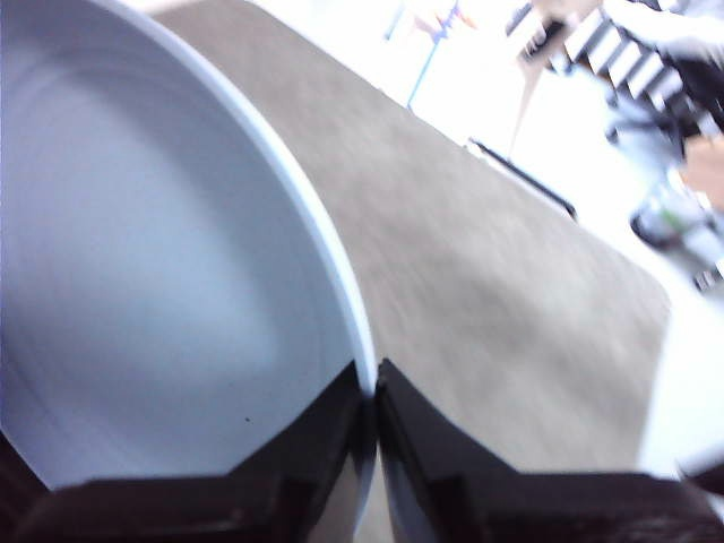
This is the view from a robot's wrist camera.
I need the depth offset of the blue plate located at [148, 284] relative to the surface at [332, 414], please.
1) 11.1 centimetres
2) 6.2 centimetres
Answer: 2)
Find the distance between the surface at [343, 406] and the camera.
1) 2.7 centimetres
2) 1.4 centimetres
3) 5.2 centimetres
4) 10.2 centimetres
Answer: 4)
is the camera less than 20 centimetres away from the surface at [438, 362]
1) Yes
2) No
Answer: 2)
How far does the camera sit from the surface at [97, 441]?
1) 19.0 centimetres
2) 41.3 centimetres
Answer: 1)
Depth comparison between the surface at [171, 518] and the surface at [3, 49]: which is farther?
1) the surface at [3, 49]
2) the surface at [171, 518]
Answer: 1)
